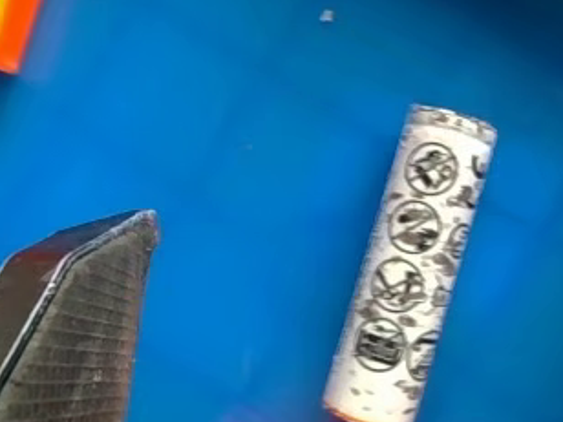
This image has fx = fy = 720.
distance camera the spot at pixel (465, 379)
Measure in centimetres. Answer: The camera is 11.5 centimetres from the spot at pixel (465, 379).
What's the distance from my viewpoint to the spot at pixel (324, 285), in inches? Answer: I'd estimate 4.7 inches.
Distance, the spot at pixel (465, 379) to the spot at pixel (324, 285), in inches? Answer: Straight line: 1.1 inches.
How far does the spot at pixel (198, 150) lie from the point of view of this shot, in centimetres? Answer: It's about 12.7 centimetres away.
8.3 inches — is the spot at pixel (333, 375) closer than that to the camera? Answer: Yes.
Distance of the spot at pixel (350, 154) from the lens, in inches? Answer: Looks like 4.8 inches.
